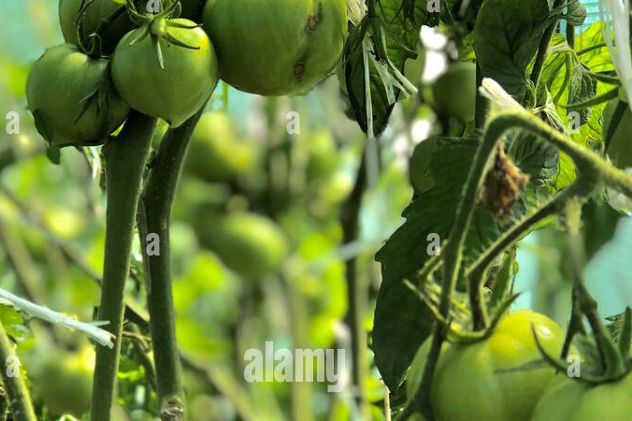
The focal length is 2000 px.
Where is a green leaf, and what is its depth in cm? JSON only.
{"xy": [418, 254], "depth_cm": 74.9}
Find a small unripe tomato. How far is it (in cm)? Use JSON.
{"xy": [165, 69], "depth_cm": 75.5}
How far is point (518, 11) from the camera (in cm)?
75.5
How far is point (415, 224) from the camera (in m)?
0.75
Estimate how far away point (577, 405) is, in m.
0.61
